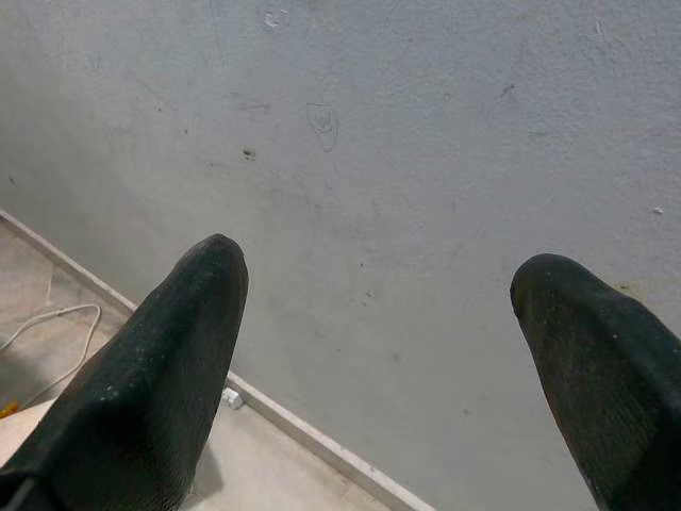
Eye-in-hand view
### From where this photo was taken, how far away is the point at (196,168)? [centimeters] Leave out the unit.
49.9

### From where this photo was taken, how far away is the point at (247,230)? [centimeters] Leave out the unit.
51.3

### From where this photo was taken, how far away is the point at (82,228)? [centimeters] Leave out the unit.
91.2

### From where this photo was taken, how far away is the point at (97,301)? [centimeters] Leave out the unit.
114.4

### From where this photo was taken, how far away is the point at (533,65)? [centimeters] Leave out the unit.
23.6

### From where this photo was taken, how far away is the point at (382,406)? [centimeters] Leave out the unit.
57.1

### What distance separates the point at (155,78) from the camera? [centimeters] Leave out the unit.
44.5

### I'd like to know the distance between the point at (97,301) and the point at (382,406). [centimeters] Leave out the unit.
91.4

